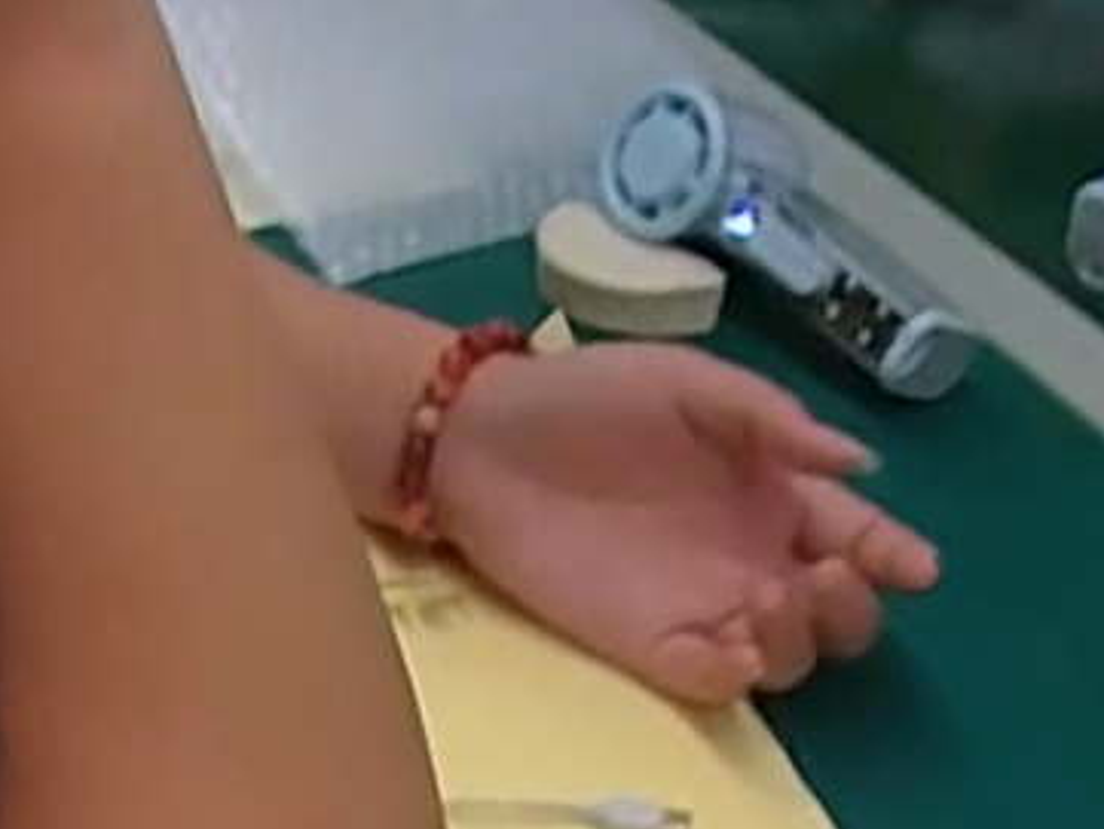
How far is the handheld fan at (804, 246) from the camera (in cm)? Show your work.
Endpoints: (614, 123), (980, 349)
Actual size ≈ 15.1 cm
Size in the image = √((980 - 614)² + (349 - 123)²) = 430 px
Focal length ≈ 1850 px
Depth = focal length × actual size / size in the image = 1850 × 15.1 / 430 = 65.0 cm
